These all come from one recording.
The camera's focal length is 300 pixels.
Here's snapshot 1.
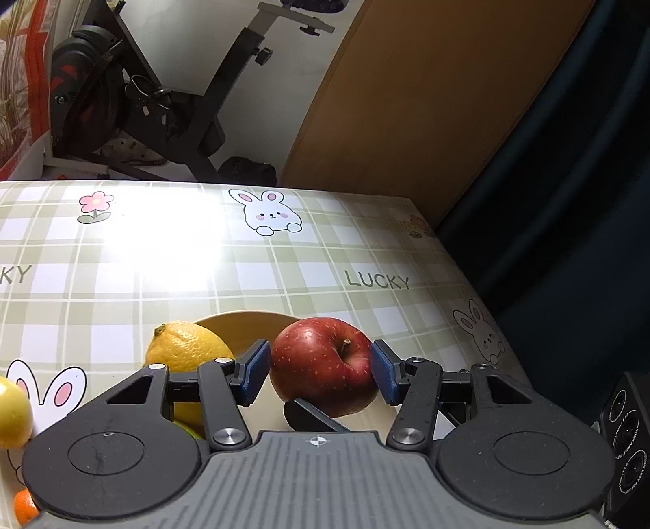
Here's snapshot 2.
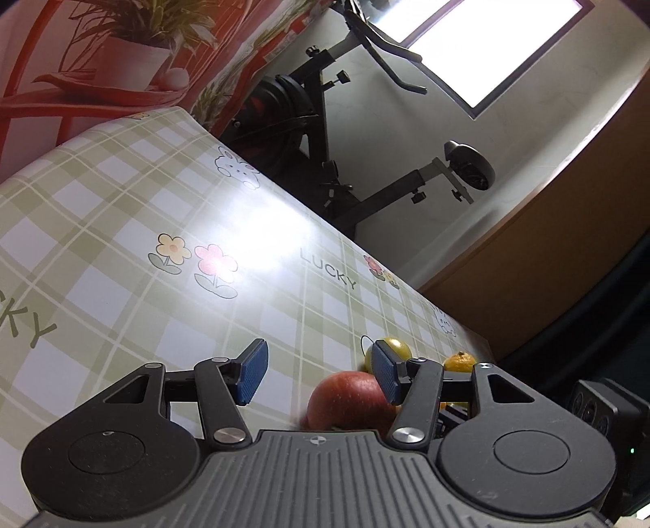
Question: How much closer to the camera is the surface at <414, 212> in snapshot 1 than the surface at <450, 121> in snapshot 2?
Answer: 58.6 cm

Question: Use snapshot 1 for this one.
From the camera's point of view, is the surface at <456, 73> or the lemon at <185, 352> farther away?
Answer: the surface at <456, 73>

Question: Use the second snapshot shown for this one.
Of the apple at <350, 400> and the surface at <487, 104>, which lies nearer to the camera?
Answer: the apple at <350, 400>

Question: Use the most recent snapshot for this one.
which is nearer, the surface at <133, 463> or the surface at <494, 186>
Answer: the surface at <133, 463>

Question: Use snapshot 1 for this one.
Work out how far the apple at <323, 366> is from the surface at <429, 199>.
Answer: about 46.9 cm

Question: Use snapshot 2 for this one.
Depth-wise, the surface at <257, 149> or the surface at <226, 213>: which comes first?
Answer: the surface at <226, 213>

